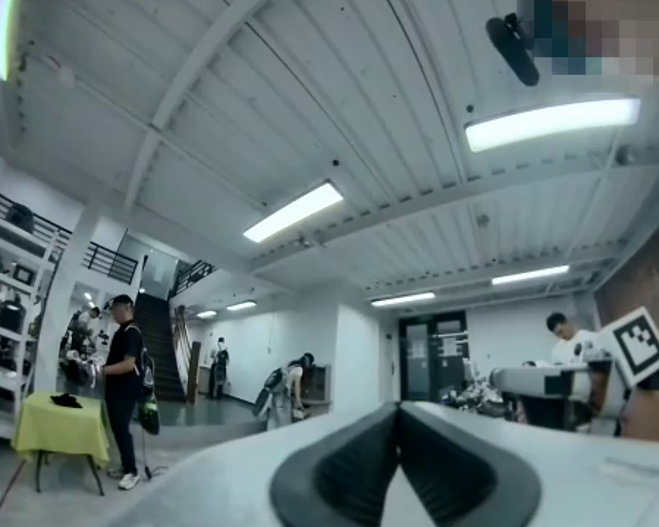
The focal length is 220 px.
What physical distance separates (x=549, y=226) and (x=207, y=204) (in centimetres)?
450.3

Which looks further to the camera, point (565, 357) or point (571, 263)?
point (571, 263)

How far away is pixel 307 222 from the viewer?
289.2 centimetres

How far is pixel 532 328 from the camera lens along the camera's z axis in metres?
3.485

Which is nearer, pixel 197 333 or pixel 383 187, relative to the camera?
pixel 383 187

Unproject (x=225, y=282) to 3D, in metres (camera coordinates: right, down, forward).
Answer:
(-2.313, 0.375, 4.904)

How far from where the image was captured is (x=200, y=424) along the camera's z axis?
2.587m

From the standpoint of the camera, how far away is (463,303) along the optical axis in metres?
4.466

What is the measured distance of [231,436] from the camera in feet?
8.938

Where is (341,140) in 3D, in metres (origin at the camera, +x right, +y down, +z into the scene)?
(0.062, -1.060, 1.838)

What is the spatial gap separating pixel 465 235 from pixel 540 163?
137.5cm

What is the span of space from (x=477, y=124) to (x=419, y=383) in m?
5.428

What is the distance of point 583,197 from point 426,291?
2758 mm

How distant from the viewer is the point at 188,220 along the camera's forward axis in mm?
3093

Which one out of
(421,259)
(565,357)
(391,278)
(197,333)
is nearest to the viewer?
(565,357)

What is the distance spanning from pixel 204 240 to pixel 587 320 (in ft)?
24.758

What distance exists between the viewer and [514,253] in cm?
276.0

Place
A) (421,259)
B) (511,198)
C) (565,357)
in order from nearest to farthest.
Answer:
1. (565,357)
2. (511,198)
3. (421,259)

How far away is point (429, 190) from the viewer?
6.953 feet

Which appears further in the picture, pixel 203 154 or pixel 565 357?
pixel 203 154

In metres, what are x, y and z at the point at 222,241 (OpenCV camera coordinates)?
(-1.696, -0.368, 3.538)

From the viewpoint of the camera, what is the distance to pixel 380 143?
1.792 metres

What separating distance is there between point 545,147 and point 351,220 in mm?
2194
